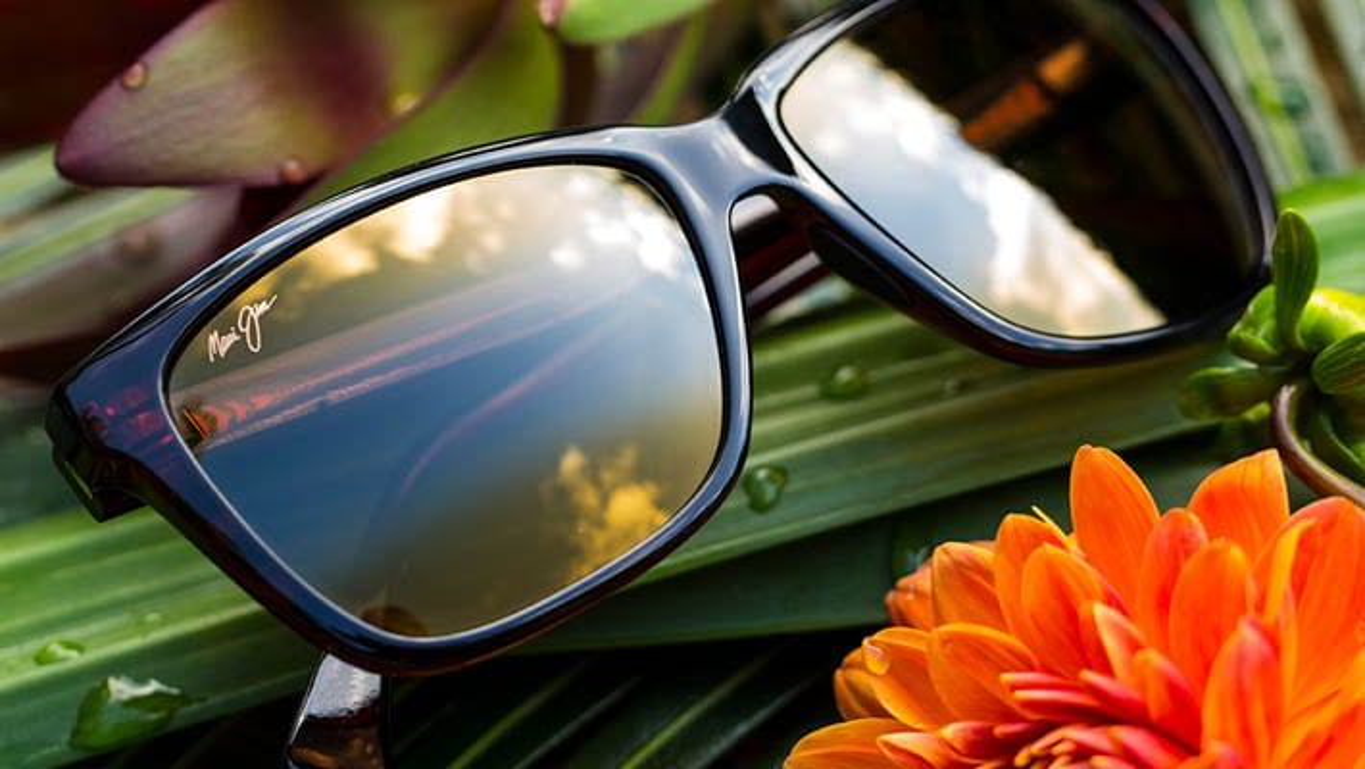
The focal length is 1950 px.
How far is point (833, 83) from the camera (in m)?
0.221
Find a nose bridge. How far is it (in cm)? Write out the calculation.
Pixel: (727, 154)
Edge pixels: (645, 150), (787, 154)
Apparent size = √((787 − 645)² + (154 − 150)²) = 142 px
Actual size ≈ 1.5 cm
Distance from the camera = focal length × actual size ÷ apparent size = 1950 × 1.5 ÷ 142 = 20.6 cm
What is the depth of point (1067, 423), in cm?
20.8
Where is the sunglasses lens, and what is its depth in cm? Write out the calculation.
Pixel: (462, 396)
Edge pixels: (216, 481), (708, 308)
Apparent size = √((708 − 216)² + (481 − 308)²) = 522 px
Actual size ≈ 5.0 cm
Distance from the camera = focal length × actual size ÷ apparent size = 1950 × 5.0 ÷ 522 = 18.7 cm
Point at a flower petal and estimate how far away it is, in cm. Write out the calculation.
Pixel: (1112, 516)
Edge pixels: (1094, 448), (1131, 604)
Apparent size = √((1131 − 1094)² + (604 − 448)²) = 160 px
Actual size ≈ 1.3 cm
Distance from the camera = focal length × actual size ÷ apparent size = 1950 × 1.3 ÷ 160 = 15.8 cm
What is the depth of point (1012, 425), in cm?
20.8
